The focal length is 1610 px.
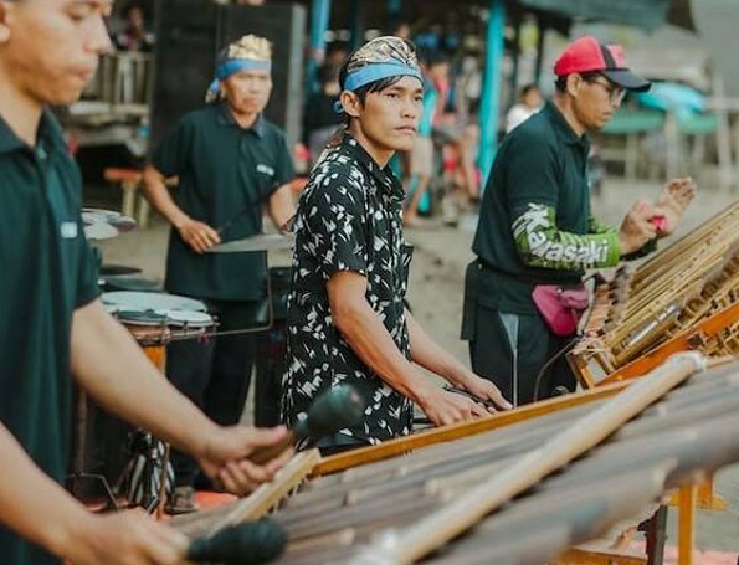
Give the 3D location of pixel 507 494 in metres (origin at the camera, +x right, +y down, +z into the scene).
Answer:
(0.22, 0.33, 2.52)

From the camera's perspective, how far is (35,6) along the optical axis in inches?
111

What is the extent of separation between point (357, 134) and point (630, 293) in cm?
162

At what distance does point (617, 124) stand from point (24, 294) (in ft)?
108

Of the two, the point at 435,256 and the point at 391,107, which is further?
the point at 435,256

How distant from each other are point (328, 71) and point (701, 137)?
23154 millimetres

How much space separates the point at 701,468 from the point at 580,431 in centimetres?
44

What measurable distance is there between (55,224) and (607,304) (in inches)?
135

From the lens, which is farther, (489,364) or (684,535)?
(489,364)

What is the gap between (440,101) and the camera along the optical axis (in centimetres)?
1960

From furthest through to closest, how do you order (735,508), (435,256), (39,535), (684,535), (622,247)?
(435,256) → (735,508) → (622,247) → (684,535) → (39,535)

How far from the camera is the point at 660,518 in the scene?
5.05m

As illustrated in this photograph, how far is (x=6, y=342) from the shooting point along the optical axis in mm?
2772

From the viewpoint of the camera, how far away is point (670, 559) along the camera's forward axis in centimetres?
679

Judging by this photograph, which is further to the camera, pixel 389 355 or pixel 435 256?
pixel 435 256

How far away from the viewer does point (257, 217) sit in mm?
7577

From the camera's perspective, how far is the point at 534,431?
3.04m

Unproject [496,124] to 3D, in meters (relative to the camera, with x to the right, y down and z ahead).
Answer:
(1.67, -2.08, 21.27)

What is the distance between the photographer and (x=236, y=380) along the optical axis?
7.56m

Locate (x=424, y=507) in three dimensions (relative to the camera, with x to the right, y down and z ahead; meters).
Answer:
(0.09, 0.36, 2.60)

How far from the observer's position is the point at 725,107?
4030 cm

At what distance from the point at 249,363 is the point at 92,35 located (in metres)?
4.78

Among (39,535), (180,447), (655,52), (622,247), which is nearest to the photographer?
(39,535)
